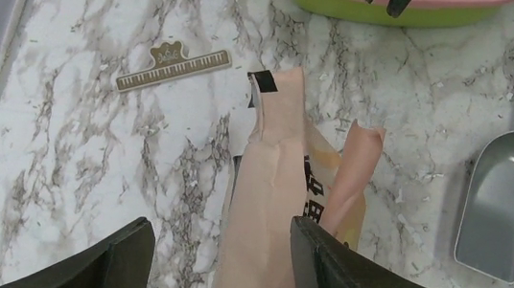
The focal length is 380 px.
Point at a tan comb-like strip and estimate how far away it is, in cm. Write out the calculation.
Pixel: (171, 66)
Endpoints: (166, 42), (175, 78)
Apparent size = √((175 - 166)² + (78 - 42)²) = 37 px
Real size ≈ 4.4 cm
Depth = focal length · real size / apparent size = 380 · 4.4 / 37 = 45.2 cm
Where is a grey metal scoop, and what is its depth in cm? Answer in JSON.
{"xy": [499, 240], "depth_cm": 34.6}
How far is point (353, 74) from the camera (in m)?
0.421
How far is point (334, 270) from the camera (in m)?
0.090
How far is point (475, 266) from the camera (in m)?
0.333
